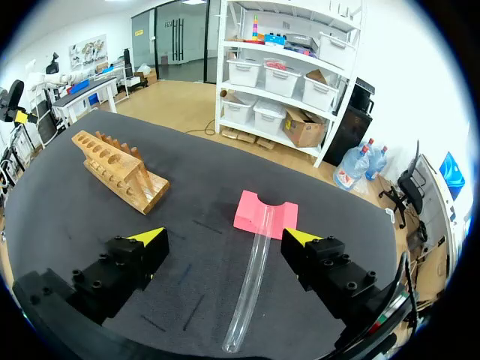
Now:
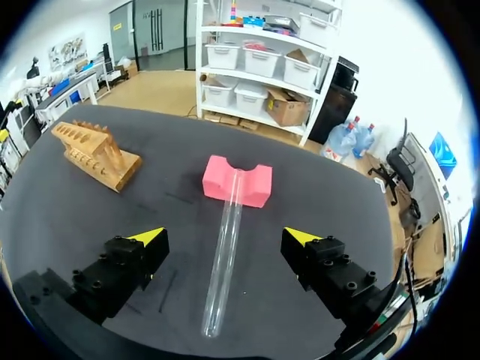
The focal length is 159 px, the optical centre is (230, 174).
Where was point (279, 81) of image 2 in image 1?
[298, 101]
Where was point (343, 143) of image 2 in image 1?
[356, 166]
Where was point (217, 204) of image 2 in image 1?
[246, 235]
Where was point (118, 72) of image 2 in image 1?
[138, 78]
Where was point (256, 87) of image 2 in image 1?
[275, 106]
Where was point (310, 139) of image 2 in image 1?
[324, 160]
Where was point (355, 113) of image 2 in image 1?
[370, 135]
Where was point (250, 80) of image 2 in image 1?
[269, 99]
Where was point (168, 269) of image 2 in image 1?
[195, 293]
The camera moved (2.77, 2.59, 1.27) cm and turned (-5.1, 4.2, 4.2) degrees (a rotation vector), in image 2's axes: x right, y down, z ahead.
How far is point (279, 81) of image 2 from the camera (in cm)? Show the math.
Same point in image 1: (298, 101)
Lens distortion: too large to triangulate
Estimated depth ≈ 108.8 cm
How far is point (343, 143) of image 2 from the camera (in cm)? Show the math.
Same point in image 1: (356, 166)
Lens distortion: too large to triangulate
Estimated depth ≈ 109.7 cm
